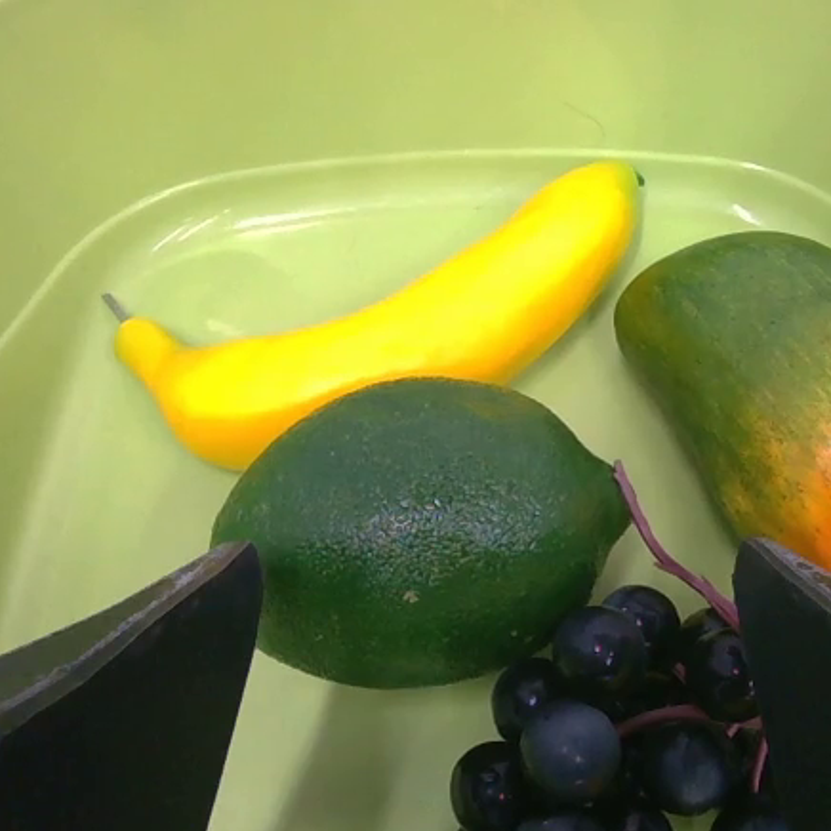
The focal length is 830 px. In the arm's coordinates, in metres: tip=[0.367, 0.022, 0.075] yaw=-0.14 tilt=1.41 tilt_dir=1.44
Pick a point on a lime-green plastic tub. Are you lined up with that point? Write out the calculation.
Lime-green plastic tub: pixel (229, 161)
Going straight down, the gripper lands at: (499, 580)
Error right in the picture ≈ -0.085 m
Error up in the picture ≈ 0.150 m
Picture right, in the arm's axes = (cos(yaw), sin(yaw)) = (cos(-0.14), sin(-0.14)) = (0.990, -0.140)
Picture up, in the arm's axes = (-sin(yaw), cos(yaw)) = (0.140, 0.990)
Move = error right × picture right + error up × picture up = -0.085 × (0.990, -0.140) + 0.150 × (0.140, 0.990) = (-0.063, 0.160) m
New position = tip + move = (0.367, 0.022) + (-0.063, 0.160) = (0.304, 0.182) m
Distance to move = √((-0.063)² + 0.160²) = 0.172 m
Lined up (within 0.02 m)? 0.172 ≥ 0.02, so no
